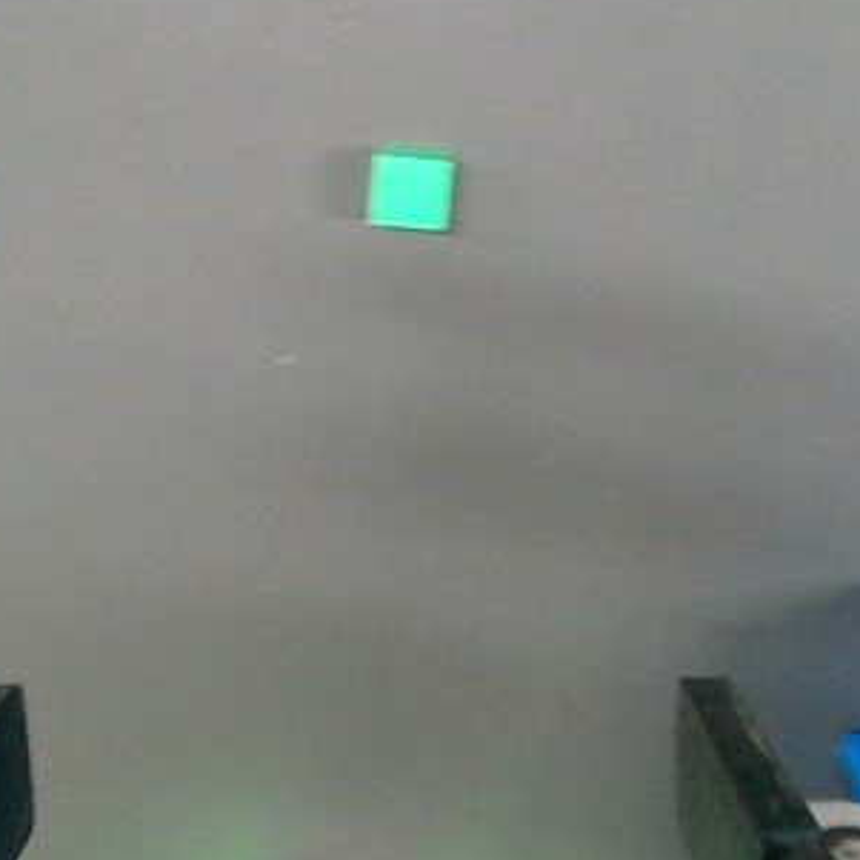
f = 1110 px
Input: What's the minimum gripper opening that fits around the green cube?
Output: 4.1 centimeters
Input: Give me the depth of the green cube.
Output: 54.6 centimeters
